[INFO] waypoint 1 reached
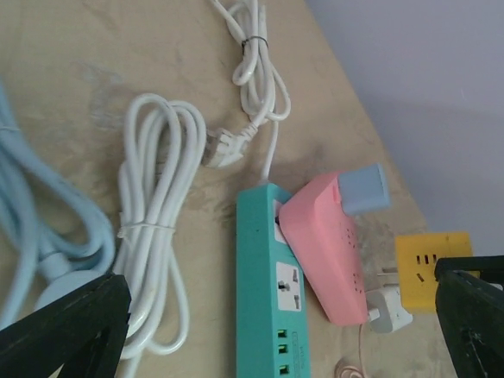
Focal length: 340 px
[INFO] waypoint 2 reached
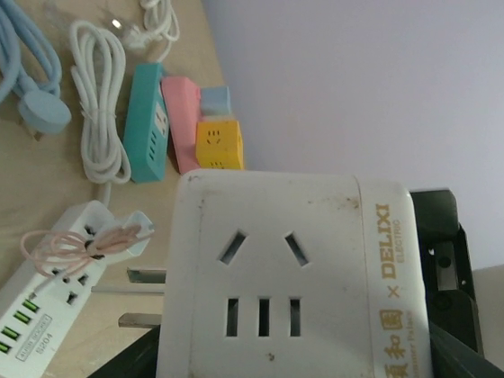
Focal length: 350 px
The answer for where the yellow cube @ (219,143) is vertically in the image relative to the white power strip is up.
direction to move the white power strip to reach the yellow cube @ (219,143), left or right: right
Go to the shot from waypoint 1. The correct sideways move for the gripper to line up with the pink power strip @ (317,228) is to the right.
